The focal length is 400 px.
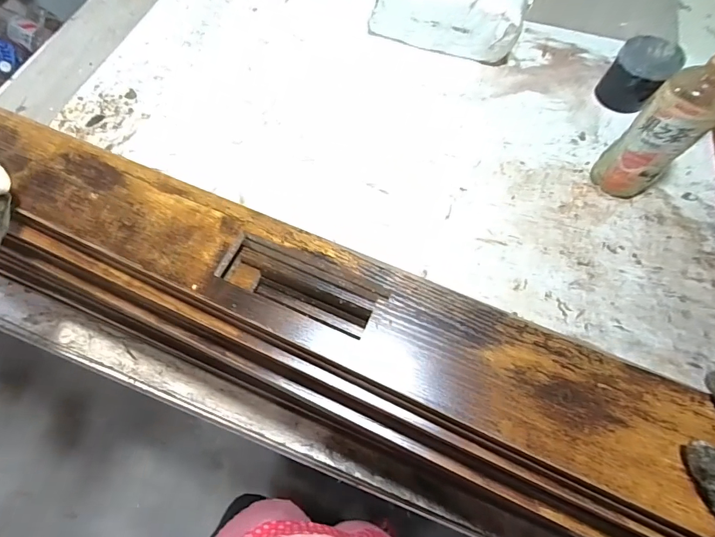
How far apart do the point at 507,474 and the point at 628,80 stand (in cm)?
64.9

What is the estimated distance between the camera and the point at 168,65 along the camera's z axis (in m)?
0.699

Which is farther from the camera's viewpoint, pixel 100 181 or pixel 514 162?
pixel 514 162

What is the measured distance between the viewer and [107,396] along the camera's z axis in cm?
121.8

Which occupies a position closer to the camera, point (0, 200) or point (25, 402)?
point (0, 200)

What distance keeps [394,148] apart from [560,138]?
0.869ft

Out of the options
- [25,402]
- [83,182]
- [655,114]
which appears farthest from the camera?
[25,402]

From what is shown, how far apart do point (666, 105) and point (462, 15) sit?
0.329 meters

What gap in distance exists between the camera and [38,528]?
1103mm

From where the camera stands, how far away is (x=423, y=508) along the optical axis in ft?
1.400

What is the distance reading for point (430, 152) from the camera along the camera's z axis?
0.635m

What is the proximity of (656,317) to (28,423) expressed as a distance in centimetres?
160.6

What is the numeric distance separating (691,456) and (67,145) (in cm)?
51.4

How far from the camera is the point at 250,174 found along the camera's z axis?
23.90 inches

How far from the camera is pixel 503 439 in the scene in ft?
0.872

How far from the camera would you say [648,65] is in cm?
69.8

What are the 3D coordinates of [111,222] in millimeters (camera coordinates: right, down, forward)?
(-201, -38, 307)

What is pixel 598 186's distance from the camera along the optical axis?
640 millimetres

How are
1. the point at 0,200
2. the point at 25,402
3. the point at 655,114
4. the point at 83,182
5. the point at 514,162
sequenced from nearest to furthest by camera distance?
the point at 0,200
the point at 83,182
the point at 655,114
the point at 514,162
the point at 25,402

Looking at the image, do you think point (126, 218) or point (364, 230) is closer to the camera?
point (126, 218)

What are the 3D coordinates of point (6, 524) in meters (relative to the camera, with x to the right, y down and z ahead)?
(-1.046, 0.762, 1.085)

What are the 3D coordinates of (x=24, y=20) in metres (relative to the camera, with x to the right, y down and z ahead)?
(-1.106, -0.823, 1.215)

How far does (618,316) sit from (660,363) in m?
0.066
